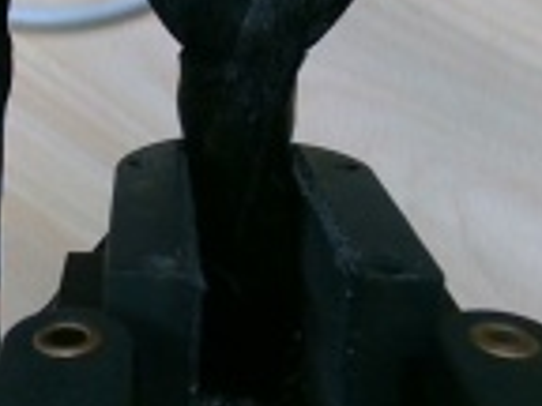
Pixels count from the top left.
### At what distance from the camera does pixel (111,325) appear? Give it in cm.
7.2 centimeters

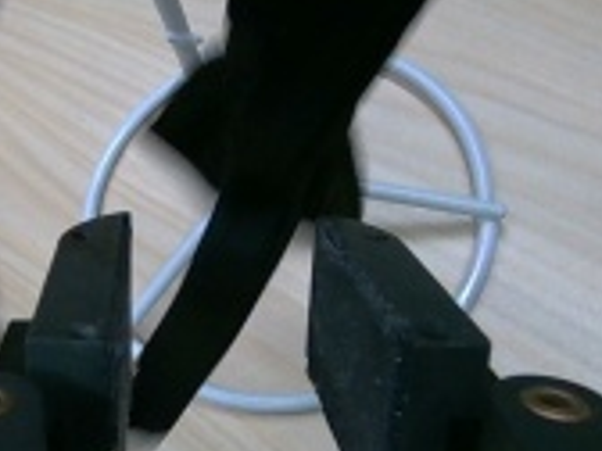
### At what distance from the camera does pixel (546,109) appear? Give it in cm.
26.7 centimeters

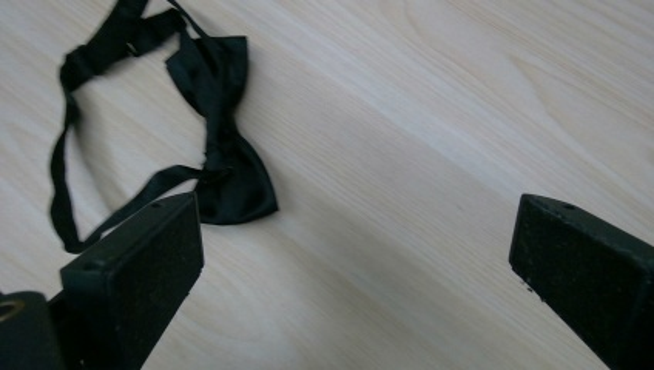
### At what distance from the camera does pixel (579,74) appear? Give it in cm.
17.9 centimeters

